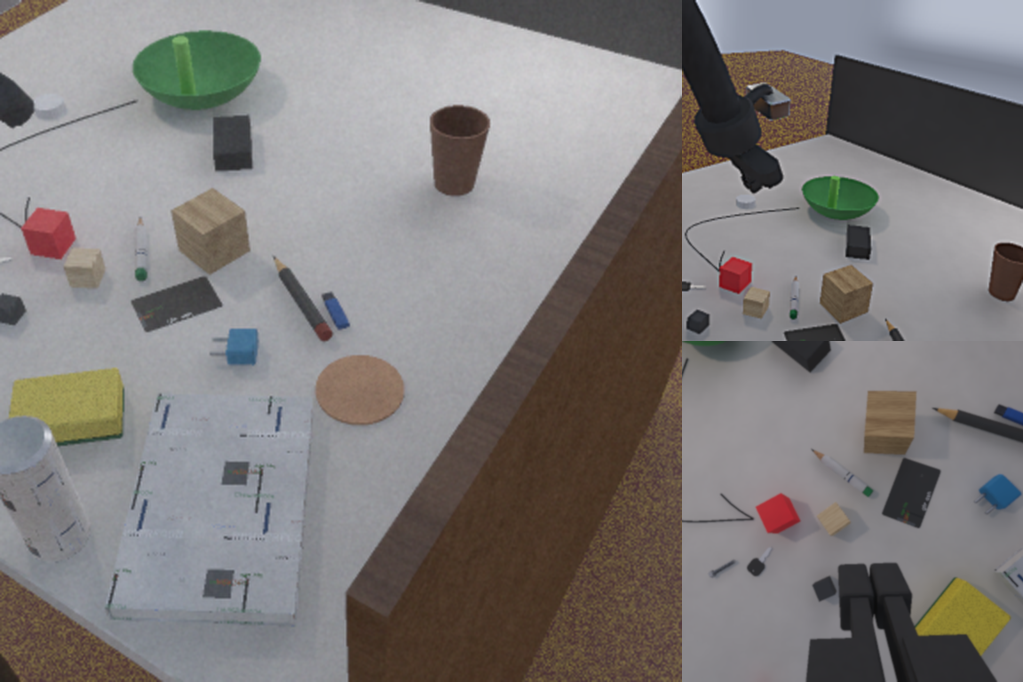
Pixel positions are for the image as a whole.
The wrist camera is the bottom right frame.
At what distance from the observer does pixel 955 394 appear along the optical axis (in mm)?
354

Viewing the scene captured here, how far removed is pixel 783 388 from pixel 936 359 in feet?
0.75

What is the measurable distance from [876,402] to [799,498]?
16.0 centimetres

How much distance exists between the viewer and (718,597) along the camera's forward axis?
32.9 cm

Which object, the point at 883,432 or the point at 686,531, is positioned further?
the point at 686,531

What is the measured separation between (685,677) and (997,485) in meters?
0.49

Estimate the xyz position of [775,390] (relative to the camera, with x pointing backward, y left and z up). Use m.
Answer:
(-0.363, 0.118, 0.186)

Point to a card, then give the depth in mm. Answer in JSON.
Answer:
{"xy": [911, 493], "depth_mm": 338}

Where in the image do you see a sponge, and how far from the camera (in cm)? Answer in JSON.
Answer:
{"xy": [964, 616], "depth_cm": 28.9}

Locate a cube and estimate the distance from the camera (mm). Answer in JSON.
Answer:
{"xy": [777, 513], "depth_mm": 302}

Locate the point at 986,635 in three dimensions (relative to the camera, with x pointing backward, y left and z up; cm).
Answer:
(-28.6, -14.9, -13.9)

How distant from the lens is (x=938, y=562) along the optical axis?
32.7cm

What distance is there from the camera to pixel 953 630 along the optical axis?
0.29 m

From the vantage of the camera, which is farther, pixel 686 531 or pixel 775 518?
pixel 686 531

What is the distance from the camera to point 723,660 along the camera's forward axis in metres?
0.32

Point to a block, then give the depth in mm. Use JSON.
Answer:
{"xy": [833, 518], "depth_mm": 307}

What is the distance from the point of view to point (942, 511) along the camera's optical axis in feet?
1.10

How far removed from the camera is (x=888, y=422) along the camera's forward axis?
0.956 feet

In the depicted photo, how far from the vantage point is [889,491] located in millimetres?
340

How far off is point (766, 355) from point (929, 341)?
246 millimetres

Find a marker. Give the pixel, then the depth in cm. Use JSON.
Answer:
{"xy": [844, 473], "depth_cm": 33.2}

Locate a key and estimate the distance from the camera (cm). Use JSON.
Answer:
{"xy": [757, 564], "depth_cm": 33.0}
